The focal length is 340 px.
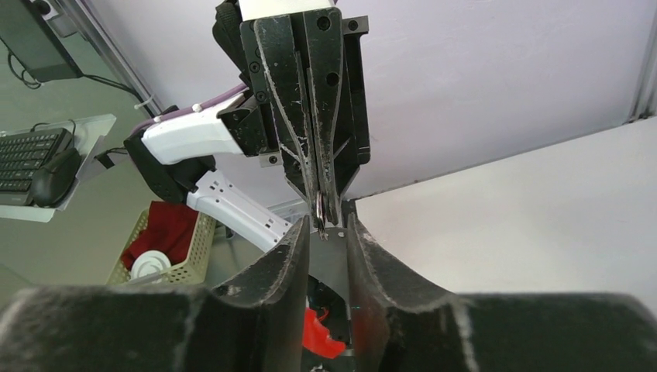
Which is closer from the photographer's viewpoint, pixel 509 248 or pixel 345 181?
pixel 345 181

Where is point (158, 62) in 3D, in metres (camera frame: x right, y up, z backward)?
(-0.340, 0.243, -0.652)

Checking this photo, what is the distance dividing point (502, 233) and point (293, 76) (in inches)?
22.39

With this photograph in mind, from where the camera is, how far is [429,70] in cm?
69.8

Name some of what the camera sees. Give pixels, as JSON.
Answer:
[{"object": "thin wire clip", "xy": [319, 209]}]

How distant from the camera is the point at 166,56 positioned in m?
0.646

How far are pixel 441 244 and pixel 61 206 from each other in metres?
0.641

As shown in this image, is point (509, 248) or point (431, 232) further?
point (431, 232)

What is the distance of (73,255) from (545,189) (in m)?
1.352

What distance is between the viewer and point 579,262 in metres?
0.535

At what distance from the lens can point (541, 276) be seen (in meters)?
0.538

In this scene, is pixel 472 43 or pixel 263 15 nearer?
pixel 263 15

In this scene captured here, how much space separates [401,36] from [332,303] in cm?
52.8

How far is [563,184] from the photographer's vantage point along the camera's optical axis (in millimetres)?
659

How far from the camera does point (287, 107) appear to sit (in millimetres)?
185

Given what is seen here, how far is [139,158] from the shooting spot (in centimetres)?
46.2

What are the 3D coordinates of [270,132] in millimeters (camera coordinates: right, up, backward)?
(-42, 37, -233)

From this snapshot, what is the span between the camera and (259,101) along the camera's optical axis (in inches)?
8.46
